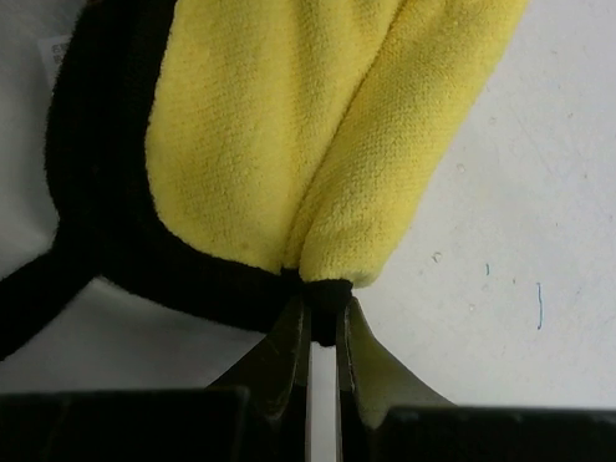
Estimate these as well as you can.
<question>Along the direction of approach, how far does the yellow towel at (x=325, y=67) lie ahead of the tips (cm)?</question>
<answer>That'd be 4 centimeters.</answer>
